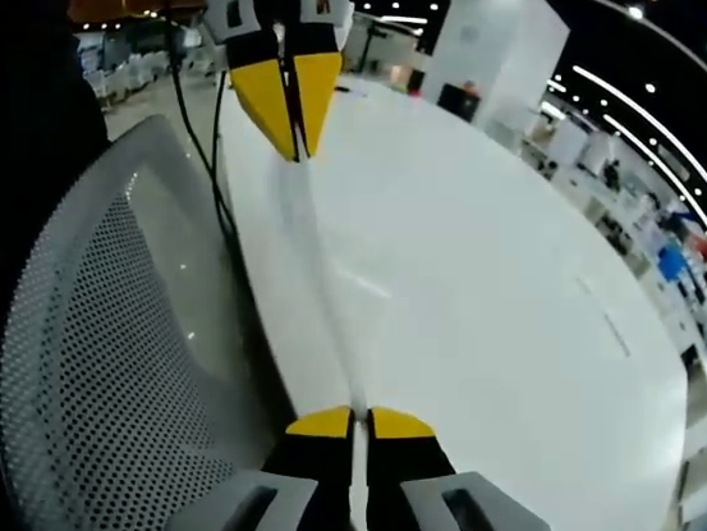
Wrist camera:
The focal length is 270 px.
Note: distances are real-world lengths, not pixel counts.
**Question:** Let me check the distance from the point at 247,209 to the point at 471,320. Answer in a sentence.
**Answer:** That's roughly 304 millimetres.

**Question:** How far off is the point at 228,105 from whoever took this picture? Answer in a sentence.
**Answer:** I'd say 631 millimetres.

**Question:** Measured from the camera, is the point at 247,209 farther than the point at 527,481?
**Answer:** yes

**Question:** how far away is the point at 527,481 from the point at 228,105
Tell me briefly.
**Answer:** 983 millimetres or so.

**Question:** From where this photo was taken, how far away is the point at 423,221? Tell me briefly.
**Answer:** About 393 millimetres.

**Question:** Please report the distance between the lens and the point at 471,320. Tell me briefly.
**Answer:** Roughly 282 millimetres from the viewpoint.

